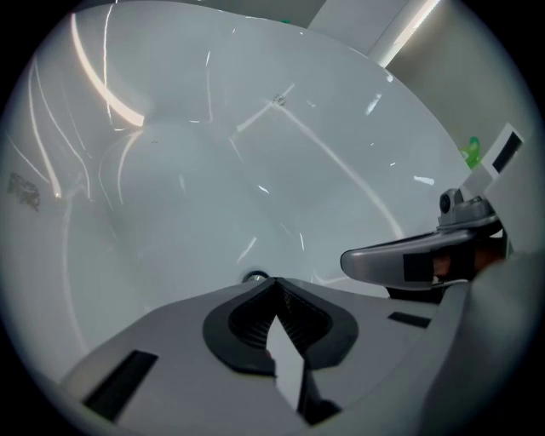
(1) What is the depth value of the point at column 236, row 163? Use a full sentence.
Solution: The z-distance from the camera to the point at column 236, row 163 is 0.319 m.
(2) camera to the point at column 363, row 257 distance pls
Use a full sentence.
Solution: Looking through the camera, the point at column 363, row 257 is about 0.092 m away.
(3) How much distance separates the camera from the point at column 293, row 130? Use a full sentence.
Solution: Seen from the camera, the point at column 293, row 130 lies at a depth of 0.263 m.
